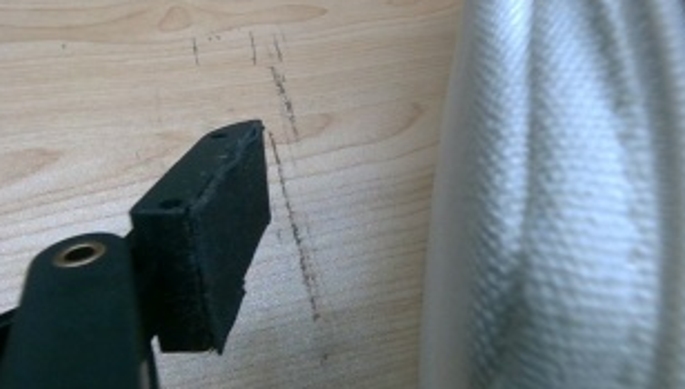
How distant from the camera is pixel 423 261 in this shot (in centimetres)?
14.1

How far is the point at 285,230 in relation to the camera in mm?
142

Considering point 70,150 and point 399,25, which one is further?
point 399,25

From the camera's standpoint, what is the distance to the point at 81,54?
0.171 metres

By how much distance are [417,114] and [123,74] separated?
10.2 centimetres

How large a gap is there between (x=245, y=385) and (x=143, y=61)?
11.6 centimetres

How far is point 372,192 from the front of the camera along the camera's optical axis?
0.501 feet

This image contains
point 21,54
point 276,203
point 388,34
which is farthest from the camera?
point 388,34

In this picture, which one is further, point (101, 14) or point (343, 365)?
point (101, 14)

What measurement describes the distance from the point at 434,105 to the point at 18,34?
0.481 ft

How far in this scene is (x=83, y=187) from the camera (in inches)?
5.64

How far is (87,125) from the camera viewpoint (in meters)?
0.155

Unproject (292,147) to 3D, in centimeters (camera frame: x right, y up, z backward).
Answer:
(-1.6, 1.5, -15.9)

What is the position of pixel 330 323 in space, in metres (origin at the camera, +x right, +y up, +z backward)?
(-0.003, -0.033, -0.129)

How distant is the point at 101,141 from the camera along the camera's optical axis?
152mm

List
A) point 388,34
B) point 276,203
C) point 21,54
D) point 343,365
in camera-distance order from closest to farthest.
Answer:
point 343,365, point 276,203, point 21,54, point 388,34

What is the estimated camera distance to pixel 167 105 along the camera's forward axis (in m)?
0.163

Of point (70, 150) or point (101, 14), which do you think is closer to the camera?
point (70, 150)

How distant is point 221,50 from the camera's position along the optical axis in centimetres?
17.9

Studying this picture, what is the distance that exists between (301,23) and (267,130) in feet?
0.189

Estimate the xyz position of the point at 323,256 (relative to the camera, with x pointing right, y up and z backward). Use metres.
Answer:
(-0.005, -0.017, -0.139)

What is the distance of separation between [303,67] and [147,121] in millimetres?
57

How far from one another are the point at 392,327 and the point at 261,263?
4.0cm
